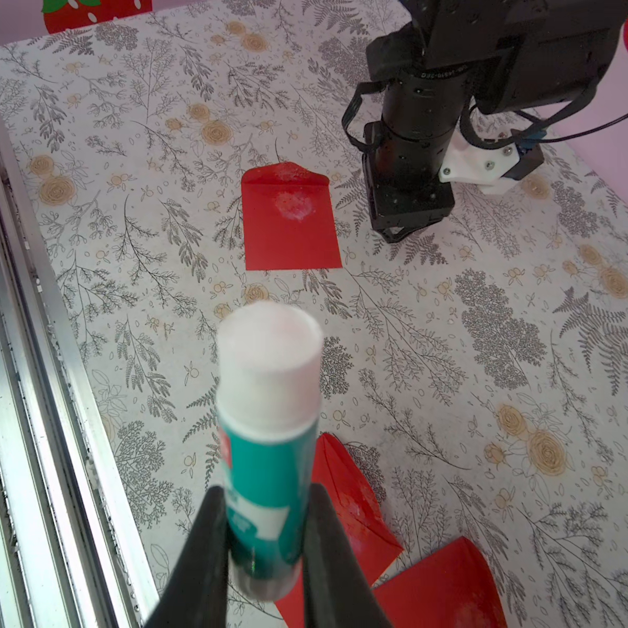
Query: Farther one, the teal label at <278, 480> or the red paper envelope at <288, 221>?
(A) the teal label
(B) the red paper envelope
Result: B
